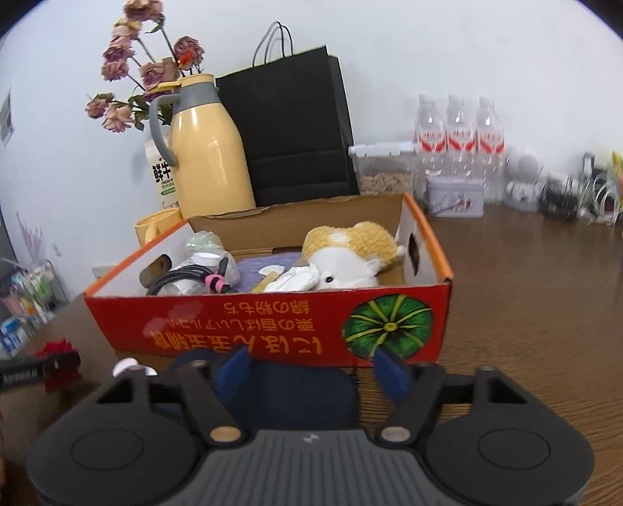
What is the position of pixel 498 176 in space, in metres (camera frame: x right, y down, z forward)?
(0.372, -0.209, 0.464)

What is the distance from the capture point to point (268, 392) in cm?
16.1

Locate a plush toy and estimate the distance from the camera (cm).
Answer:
(351, 253), 26.1 cm

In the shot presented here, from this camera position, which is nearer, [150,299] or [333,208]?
[150,299]

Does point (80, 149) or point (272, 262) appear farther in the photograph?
point (80, 149)

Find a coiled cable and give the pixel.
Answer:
(183, 274)

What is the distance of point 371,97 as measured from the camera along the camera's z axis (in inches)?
19.92

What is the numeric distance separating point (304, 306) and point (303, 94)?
0.438 m

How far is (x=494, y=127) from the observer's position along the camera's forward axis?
0.420 metres

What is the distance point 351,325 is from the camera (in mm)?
181

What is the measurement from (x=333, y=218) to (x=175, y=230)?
0.227 meters

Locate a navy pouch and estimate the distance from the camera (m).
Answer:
(296, 389), 0.161 m

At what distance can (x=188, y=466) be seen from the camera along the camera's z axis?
43 mm

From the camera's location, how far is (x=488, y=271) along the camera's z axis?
0.288 meters

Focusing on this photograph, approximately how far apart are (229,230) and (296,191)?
0.187 metres

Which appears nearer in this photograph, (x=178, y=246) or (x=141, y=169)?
(x=178, y=246)

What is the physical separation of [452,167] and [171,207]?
0.586 meters

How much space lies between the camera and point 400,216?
0.362m

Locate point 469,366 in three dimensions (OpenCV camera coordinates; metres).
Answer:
(0.116, 0.062, 0.184)

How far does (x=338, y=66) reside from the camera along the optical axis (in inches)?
17.78
